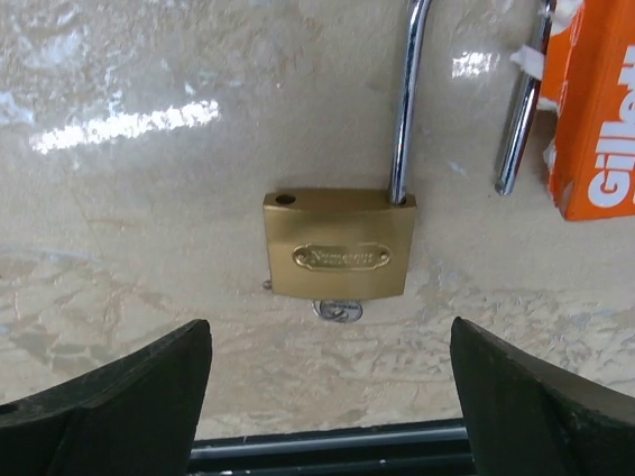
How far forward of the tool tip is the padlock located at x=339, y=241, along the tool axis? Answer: Around 3.6 cm.
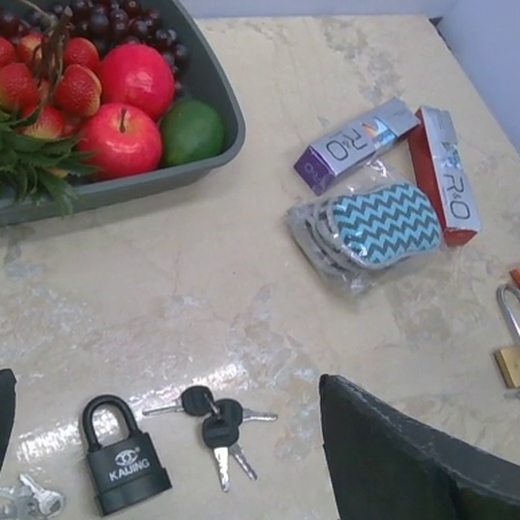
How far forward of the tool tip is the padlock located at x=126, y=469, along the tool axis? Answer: Around 8.5 cm.
